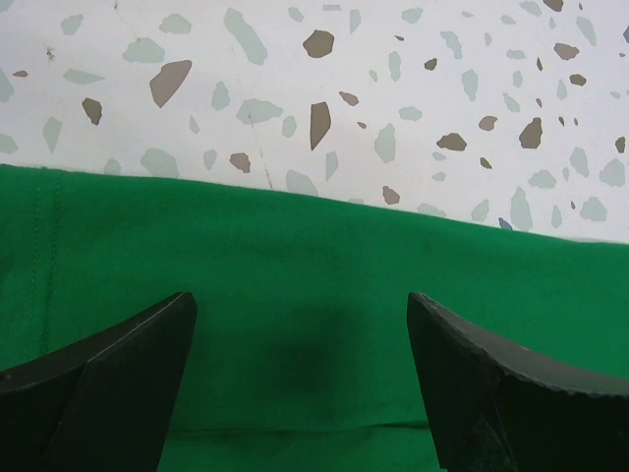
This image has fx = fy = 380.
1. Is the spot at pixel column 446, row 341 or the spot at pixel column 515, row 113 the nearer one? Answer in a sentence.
The spot at pixel column 446, row 341 is closest.
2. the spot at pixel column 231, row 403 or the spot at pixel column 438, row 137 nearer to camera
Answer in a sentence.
It looks like the spot at pixel column 231, row 403 is nearer.
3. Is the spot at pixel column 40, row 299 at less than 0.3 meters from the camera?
yes
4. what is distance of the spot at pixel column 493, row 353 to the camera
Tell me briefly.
0.086 meters.
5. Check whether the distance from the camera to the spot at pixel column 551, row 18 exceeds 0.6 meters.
no
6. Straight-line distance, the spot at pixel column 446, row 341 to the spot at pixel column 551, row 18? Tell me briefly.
Straight line: 0.258 meters.
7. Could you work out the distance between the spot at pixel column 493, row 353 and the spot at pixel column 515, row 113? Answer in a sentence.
The distance is about 0.196 meters.
